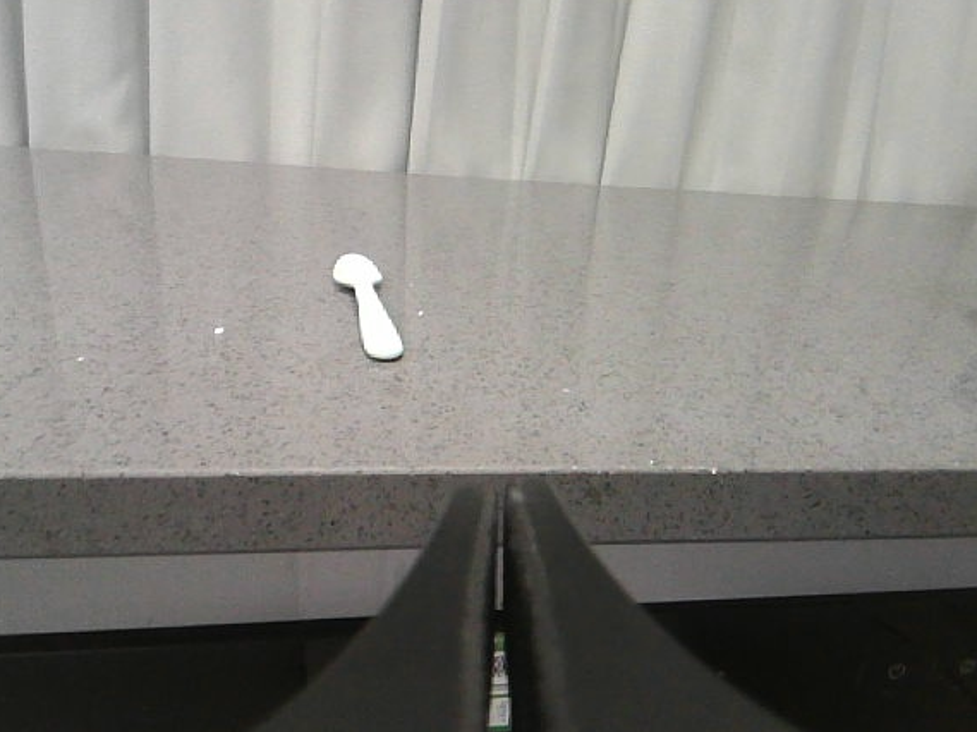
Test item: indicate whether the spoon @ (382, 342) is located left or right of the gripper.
left
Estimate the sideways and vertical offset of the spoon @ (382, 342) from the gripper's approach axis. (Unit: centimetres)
left 5.8 cm; down 11.4 cm
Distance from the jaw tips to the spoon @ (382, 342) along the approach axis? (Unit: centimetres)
~34.2 cm
